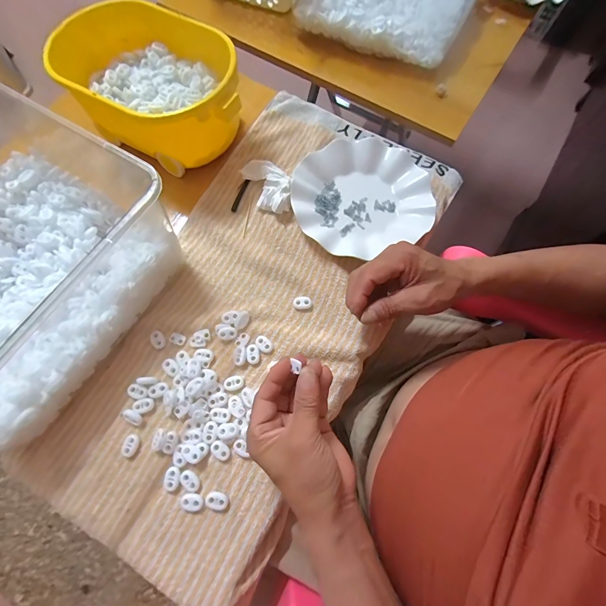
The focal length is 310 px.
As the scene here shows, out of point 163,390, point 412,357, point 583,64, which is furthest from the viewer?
point 583,64

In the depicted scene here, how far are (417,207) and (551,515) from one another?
0.337 meters

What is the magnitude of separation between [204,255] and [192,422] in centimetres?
20.2

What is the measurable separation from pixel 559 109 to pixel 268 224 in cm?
146.5

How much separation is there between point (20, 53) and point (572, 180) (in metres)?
2.145

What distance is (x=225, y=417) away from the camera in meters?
0.337

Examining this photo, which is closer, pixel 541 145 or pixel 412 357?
pixel 412 357

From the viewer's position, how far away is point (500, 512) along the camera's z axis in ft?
0.779

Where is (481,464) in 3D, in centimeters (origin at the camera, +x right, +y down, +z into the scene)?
(15.1, 13.6, 26.3)

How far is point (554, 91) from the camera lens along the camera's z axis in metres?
1.207

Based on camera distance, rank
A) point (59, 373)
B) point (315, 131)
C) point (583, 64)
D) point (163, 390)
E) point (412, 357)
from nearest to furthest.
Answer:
point (59, 373) → point (163, 390) → point (412, 357) → point (315, 131) → point (583, 64)

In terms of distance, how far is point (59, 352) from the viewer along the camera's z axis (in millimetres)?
307

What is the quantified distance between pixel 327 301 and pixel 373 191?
0.571 ft

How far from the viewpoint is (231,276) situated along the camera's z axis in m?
0.394

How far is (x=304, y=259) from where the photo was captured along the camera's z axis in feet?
1.325

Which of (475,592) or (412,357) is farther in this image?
(412,357)

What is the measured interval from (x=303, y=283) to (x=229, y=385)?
0.148m

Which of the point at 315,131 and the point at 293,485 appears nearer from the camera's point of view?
the point at 293,485

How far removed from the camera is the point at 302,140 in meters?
0.460

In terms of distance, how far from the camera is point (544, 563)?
199 millimetres

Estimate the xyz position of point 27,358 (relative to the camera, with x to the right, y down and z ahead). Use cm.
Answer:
(-27.0, 5.4, 30.5)

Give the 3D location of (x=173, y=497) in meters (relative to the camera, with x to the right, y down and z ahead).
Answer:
(-0.131, 0.197, 0.317)

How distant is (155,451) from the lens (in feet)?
1.071
